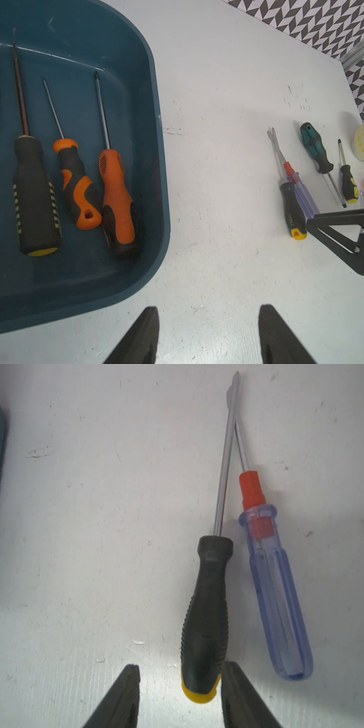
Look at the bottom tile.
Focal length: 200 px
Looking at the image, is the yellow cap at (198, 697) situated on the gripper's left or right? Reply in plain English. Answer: With respect to the fingers, the yellow cap at (198, 697) is located on the right.
